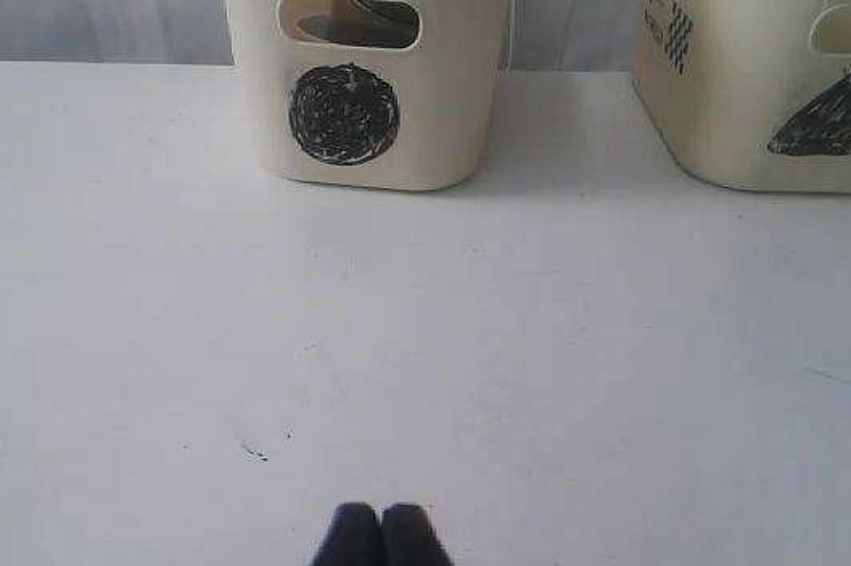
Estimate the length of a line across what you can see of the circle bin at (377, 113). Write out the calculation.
Physical size ≈ 15.0 cm
Edges: (245, 94), (493, 94)
Size in the image = 493 − 245 = 248 px
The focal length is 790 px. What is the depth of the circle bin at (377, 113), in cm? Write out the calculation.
Distance from the camera = focal length × physical size ÷ size in the image = 790 × 15.0 ÷ 248 = 47.8 cm
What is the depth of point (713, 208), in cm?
50.0
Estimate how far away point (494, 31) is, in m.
0.454
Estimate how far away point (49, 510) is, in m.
0.302
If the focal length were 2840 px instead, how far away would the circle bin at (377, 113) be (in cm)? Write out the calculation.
Distance from the camera = focal length × physical size ÷ size in the image = 2840 × 15.0 ÷ 248 = 171.8 cm
